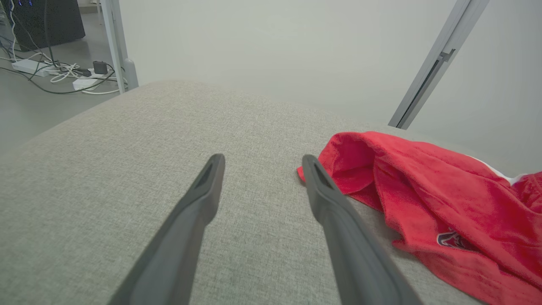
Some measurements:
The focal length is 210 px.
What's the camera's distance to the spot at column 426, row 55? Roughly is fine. 22 inches.
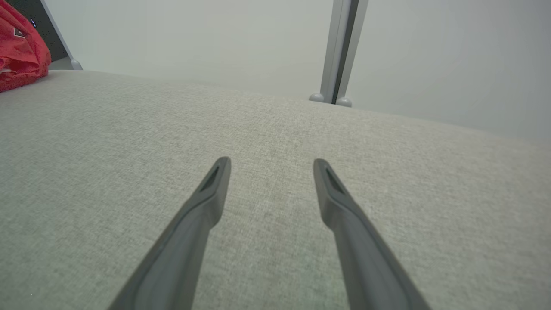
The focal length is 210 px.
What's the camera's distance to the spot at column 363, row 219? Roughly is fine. 3 inches.
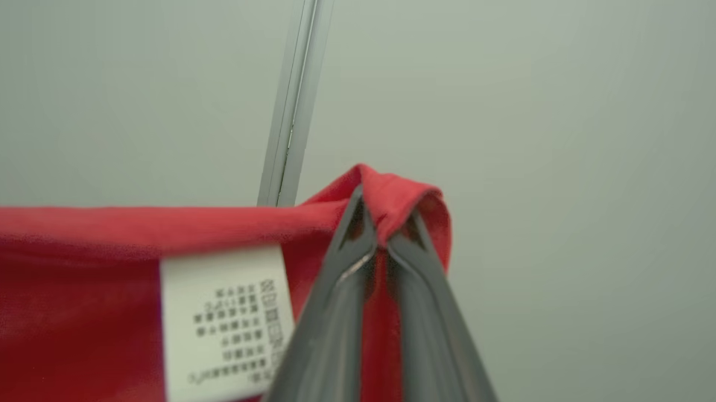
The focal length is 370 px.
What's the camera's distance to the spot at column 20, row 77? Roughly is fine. 28 inches.
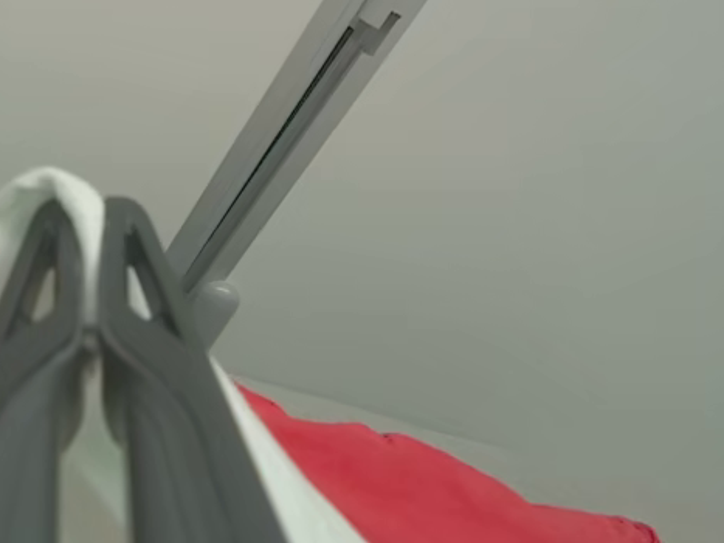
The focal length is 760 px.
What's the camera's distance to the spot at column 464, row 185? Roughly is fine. 26 inches.
